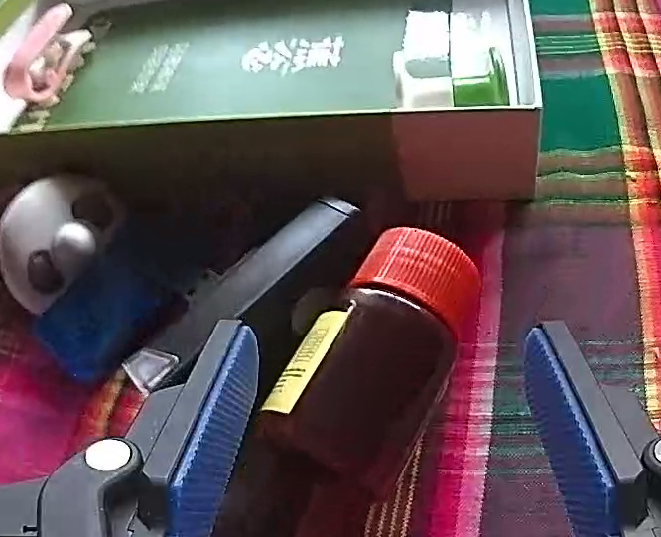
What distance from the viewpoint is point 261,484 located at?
0.136m

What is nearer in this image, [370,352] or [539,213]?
[370,352]

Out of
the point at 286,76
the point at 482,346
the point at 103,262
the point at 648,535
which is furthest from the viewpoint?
the point at 286,76

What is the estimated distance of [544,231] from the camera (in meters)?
0.159

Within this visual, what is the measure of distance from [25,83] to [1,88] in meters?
0.042

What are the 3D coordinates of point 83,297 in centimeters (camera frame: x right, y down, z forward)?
(-6.8, 0.9, 15.9)

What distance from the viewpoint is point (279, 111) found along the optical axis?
20.7cm

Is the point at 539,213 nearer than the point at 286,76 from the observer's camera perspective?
Yes

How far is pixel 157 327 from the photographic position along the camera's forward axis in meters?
0.166

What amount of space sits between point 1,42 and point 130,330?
19.0cm

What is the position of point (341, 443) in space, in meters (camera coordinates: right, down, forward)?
(0.002, 0.032, 0.108)

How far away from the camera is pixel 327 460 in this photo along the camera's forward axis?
0.353 feet

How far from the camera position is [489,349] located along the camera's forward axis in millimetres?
144

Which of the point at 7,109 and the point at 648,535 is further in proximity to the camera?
the point at 7,109

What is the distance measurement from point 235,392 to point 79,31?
0.738 ft

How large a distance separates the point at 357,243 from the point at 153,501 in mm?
85

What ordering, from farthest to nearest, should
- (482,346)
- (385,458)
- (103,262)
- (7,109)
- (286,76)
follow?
(7,109), (286,76), (103,262), (482,346), (385,458)

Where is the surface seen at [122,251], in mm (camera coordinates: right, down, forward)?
(-59, -4, 167)

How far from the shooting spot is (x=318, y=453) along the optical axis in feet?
0.354

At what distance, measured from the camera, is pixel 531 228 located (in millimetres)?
160

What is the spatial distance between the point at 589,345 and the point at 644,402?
0.020 metres

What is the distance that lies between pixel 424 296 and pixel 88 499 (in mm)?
78

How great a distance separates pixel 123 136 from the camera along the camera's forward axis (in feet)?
0.545
